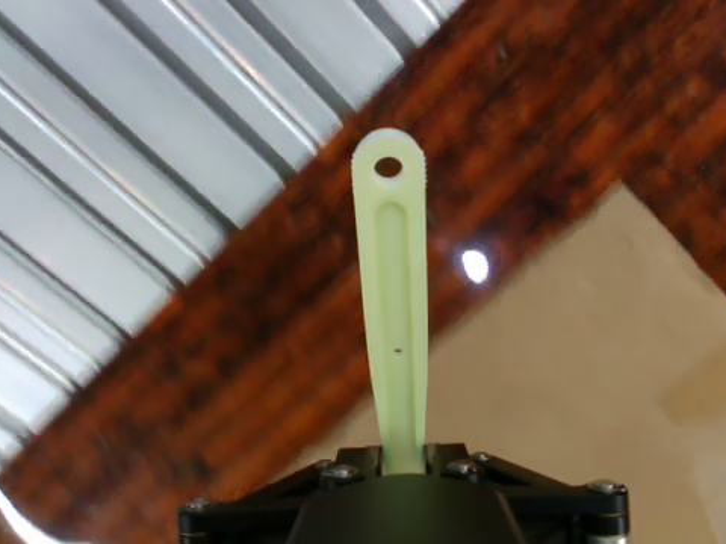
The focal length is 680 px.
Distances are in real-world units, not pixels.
the point at (71, 432) to the point at (52, 153) straight line	14.7 centimetres
nearer the camera, the point at (487, 162) or the point at (138, 493)	The point at (487, 162)
the point at (71, 432) depth value	37.1 centimetres
